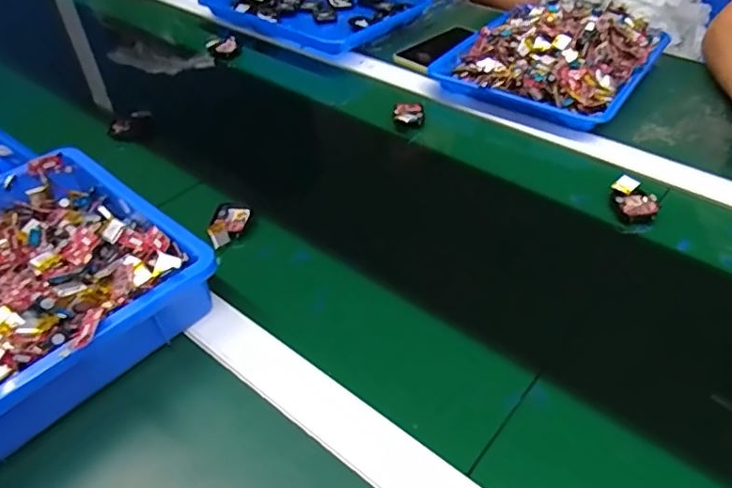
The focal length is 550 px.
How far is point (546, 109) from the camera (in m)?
0.72
